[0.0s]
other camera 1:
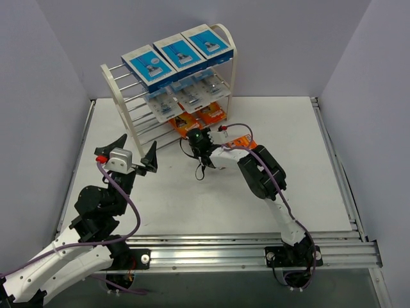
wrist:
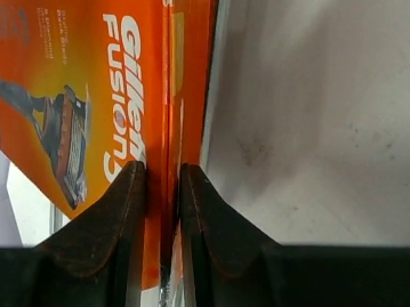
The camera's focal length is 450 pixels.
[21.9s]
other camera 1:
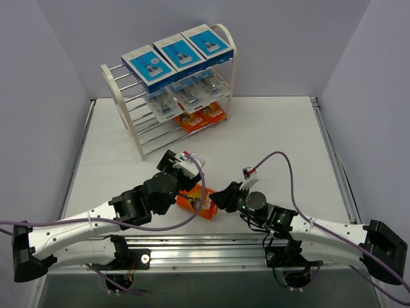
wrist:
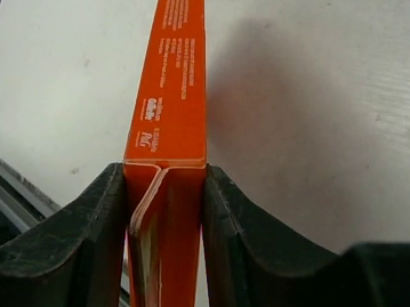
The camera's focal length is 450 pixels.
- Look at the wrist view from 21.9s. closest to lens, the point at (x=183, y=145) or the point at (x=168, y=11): The point at (x=183, y=145).
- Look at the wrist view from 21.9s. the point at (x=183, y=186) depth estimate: 13.2 cm.
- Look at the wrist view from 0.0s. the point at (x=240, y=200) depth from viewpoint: 19.4 cm.
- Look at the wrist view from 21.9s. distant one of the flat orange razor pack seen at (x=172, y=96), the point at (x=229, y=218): The flat orange razor pack seen at (x=172, y=96).
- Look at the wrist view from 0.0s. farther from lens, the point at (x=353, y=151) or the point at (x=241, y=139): The point at (x=241, y=139).
